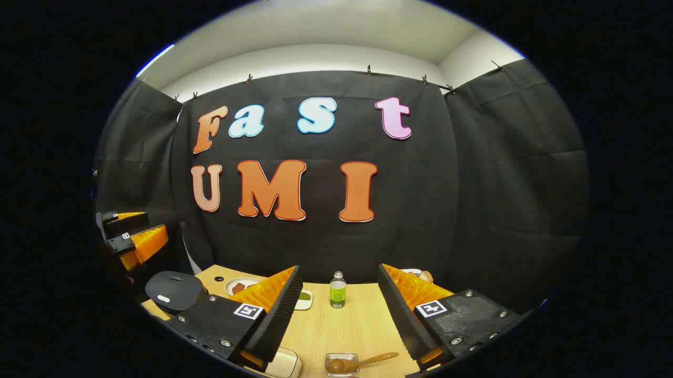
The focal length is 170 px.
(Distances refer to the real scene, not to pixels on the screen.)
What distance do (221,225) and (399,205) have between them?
95.5cm

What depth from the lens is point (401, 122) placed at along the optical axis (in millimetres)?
777

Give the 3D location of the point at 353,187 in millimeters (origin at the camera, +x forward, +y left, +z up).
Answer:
(765, -73, 27)

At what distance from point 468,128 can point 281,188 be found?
1084mm

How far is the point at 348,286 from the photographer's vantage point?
709mm

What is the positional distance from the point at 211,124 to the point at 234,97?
240mm

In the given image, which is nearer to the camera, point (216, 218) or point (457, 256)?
point (457, 256)

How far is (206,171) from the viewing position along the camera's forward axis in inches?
29.58

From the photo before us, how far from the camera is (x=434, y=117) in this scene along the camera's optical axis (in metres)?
0.779

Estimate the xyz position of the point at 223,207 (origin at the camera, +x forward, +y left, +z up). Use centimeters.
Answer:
(76.0, 61.9, -8.8)

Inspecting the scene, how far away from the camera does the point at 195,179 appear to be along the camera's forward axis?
752 millimetres

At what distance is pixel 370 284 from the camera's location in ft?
2.379

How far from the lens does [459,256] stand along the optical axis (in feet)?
2.176

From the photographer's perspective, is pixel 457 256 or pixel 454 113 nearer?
pixel 457 256

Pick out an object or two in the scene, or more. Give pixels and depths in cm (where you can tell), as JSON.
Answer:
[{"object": "cooker", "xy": [173, 290]}, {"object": "green bottle", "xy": [337, 290], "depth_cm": 51.0}, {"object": "wooden spoon", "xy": [376, 359]}, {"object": "small clear container", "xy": [330, 357]}]

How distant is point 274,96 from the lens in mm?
764

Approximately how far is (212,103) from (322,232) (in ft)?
3.903
